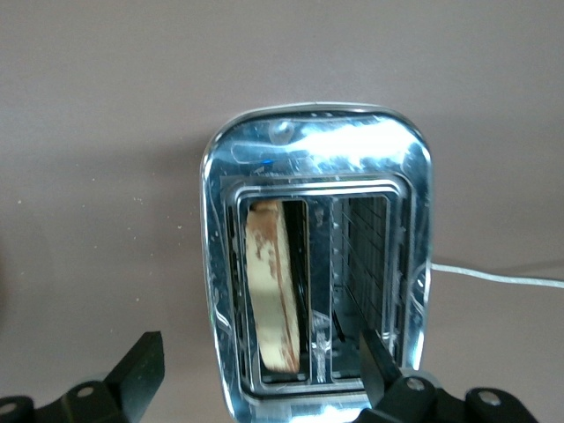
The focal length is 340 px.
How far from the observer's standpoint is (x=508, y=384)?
1.555 ft

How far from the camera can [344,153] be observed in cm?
20.3

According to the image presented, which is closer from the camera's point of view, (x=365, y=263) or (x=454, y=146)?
(x=365, y=263)

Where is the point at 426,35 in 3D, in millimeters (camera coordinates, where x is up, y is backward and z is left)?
(187, -356, -151)

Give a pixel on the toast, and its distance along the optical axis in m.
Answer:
(269, 292), 0.221 m

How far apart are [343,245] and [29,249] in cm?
36.6

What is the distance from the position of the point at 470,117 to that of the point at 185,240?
0.35 m

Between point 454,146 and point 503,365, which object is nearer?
point 454,146

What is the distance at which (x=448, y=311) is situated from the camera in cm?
44.1

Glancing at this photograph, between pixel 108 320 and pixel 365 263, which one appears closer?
pixel 365 263

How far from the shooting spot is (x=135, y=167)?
379mm

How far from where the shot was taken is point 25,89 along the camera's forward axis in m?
0.35

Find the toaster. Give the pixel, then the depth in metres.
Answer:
[405,221], 0.221 metres

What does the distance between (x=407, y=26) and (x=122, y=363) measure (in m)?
0.39

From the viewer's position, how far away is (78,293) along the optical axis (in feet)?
1.36

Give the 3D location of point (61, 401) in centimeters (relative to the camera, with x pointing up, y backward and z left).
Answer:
(-5.7, -10.1, 6.7)

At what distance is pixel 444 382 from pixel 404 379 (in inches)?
17.49

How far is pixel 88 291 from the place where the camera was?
0.41 metres

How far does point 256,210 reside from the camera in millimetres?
212
